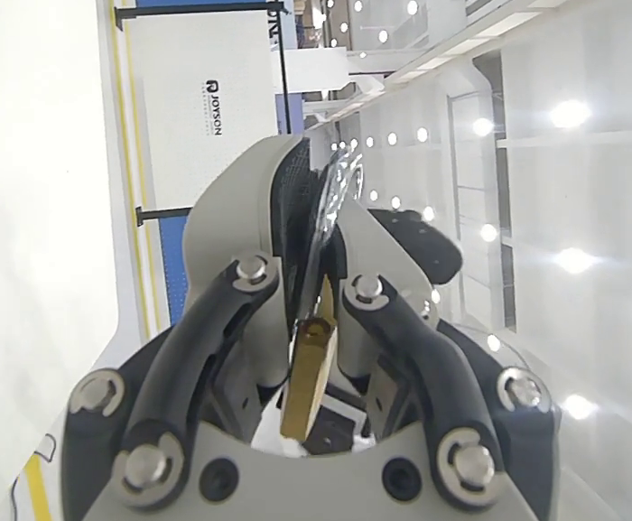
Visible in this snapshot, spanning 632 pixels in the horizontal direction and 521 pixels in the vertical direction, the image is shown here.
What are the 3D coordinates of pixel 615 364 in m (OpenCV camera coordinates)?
(4.920, 1.721, 7.245)

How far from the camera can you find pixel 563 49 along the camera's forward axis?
6.578 metres

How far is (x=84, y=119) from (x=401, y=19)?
414.39 inches

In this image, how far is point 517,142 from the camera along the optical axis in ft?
25.987

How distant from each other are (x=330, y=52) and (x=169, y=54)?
23.402 ft

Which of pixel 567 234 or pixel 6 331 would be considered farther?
pixel 567 234

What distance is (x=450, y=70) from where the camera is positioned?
863.6cm

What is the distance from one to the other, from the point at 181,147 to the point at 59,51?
2.718 metres

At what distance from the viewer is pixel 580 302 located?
7576 millimetres

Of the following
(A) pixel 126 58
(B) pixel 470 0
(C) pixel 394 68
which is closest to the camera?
(A) pixel 126 58

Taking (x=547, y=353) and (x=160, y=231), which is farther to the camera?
(x=547, y=353)

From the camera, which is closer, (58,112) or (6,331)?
(6,331)

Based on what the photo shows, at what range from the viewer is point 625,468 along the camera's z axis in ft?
24.533

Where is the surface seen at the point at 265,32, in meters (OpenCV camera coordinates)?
(-0.366, -1.631, 2.896)

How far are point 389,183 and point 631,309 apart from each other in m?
6.124

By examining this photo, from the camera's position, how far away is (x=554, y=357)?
8.376m

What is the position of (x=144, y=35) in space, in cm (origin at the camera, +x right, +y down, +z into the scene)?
(-123.5, -159.0, 285.6)

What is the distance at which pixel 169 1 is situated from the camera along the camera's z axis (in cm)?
279.4

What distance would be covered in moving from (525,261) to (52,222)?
357.72 inches

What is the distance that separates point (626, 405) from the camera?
23.738ft

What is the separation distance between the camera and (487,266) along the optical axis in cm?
918.8

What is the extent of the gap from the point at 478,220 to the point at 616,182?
296.9 cm

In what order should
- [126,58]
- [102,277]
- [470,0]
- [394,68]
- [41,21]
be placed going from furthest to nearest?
1. [394,68]
2. [470,0]
3. [126,58]
4. [102,277]
5. [41,21]
